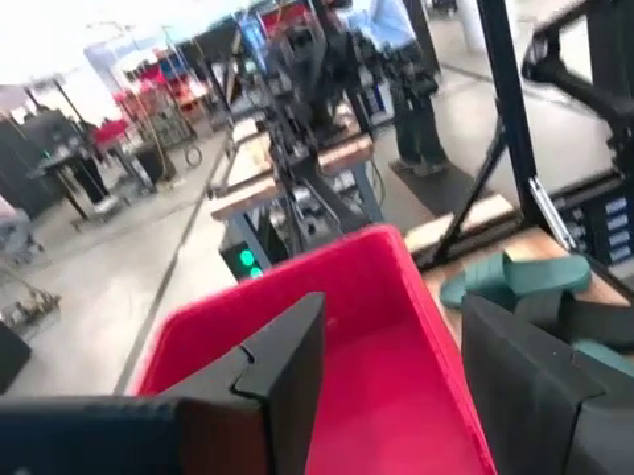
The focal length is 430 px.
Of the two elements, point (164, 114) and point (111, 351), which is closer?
point (111, 351)

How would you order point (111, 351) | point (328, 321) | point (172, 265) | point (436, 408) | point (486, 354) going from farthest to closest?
1. point (172, 265)
2. point (111, 351)
3. point (328, 321)
4. point (436, 408)
5. point (486, 354)

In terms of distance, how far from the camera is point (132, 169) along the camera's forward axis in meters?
5.50

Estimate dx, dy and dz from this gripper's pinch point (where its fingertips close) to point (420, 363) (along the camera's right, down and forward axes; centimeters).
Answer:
(15.0, 18.8, 58.2)

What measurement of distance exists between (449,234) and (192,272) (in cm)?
259.2

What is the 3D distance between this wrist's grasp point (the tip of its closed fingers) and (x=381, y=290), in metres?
0.68

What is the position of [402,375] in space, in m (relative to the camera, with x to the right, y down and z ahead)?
(0.140, 0.226, 0.685)

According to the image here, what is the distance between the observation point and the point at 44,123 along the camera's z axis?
5.59 metres

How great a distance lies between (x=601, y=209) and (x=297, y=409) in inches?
40.24

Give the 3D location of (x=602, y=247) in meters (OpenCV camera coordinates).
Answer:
(0.657, 0.023, 0.915)

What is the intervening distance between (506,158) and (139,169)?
532.9cm

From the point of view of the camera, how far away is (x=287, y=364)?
7.0cm

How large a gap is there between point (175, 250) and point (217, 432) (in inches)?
150.31

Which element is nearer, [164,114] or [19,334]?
[19,334]

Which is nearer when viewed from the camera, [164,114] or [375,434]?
[375,434]

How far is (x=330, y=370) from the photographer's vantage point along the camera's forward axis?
76.5cm

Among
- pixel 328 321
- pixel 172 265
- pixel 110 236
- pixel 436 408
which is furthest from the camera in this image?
pixel 110 236

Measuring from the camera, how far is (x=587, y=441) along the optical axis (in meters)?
0.05

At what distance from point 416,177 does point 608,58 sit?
5.234 feet

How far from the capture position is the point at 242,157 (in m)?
2.21

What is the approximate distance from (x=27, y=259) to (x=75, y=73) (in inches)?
93.06

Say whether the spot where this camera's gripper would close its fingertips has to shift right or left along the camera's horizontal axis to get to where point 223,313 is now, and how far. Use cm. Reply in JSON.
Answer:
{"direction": "left", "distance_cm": 18.2}

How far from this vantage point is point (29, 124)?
5.51 metres

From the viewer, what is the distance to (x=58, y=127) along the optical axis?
18.601ft

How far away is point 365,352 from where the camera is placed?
2.505ft

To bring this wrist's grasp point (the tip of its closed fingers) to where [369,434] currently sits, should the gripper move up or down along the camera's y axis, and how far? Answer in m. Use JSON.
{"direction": "down", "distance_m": 0.271}

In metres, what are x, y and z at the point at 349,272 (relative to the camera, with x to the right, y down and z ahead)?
(0.059, 0.062, 0.759)
